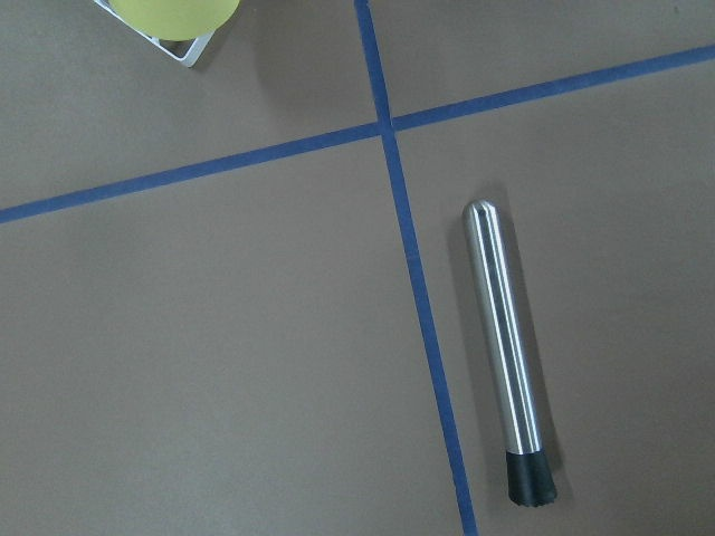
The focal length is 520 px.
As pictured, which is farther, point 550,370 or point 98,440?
point 98,440

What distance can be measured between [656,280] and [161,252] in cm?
34.9

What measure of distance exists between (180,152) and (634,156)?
31.6 cm

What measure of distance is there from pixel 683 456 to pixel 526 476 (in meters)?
0.12

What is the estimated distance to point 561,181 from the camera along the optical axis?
1.170ft

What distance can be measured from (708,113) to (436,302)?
222 millimetres

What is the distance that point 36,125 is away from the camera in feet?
1.24

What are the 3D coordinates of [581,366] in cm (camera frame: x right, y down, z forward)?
(15.6, 6.7, 36.3)

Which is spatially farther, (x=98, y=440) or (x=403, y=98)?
(x=98, y=440)

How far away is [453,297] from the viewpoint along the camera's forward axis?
0.37 m

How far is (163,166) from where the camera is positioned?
375 mm

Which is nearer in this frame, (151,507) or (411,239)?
(411,239)

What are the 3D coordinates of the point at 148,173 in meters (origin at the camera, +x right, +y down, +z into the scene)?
(-0.152, -0.070, 0.376)

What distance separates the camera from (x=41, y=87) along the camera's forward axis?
1.237 ft

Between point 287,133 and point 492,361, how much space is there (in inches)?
8.41

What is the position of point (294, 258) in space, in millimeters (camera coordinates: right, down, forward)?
(-46, -9, 372)

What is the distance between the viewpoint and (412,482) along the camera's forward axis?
37.6 centimetres

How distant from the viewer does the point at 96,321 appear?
1.264 feet

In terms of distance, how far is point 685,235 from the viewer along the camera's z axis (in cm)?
35.3

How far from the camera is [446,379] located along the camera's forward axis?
14.58 inches

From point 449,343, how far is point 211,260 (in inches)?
7.12
